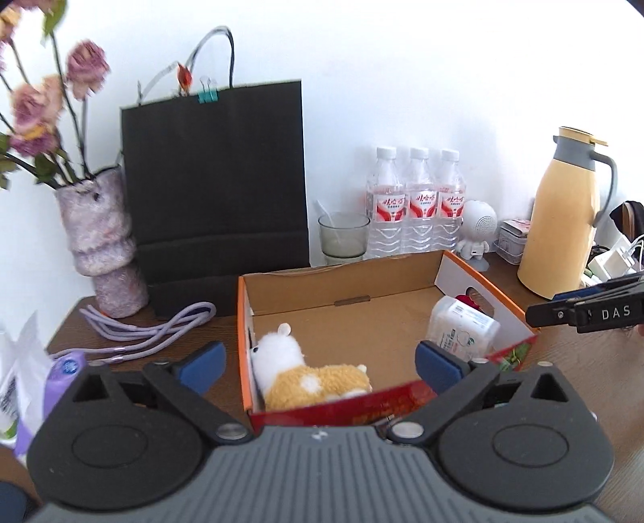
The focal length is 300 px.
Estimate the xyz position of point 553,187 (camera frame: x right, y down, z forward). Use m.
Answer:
(0.400, -0.141, 0.387)

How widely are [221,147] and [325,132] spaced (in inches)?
7.37

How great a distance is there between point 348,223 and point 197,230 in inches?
9.90

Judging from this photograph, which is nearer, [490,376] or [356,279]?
[490,376]

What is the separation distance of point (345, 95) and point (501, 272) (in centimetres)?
45.2

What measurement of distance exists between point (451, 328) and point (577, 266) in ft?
1.064

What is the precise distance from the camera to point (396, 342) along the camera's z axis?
1.257ft

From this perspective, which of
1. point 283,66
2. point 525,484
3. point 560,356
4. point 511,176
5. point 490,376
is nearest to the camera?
point 525,484

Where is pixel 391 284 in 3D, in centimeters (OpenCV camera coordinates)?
(11.2, 2.4, 46.9)

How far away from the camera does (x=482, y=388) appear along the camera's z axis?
73 millimetres

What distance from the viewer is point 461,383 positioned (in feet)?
0.256

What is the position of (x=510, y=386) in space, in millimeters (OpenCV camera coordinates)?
(60, 37, 76)

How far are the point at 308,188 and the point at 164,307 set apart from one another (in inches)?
12.09

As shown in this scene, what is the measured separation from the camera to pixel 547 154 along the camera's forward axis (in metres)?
0.531

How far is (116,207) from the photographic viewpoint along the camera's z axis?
0.366 meters

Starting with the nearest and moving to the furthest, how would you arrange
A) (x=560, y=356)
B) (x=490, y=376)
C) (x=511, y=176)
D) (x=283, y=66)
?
(x=490, y=376)
(x=560, y=356)
(x=283, y=66)
(x=511, y=176)

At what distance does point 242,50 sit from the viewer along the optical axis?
0.368m

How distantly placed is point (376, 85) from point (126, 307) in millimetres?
559

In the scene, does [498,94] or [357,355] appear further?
[498,94]

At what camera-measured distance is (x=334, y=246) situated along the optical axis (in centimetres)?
47.9

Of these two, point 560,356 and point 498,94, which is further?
point 498,94

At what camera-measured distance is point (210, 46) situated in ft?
1.147

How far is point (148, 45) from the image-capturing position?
12.80 inches
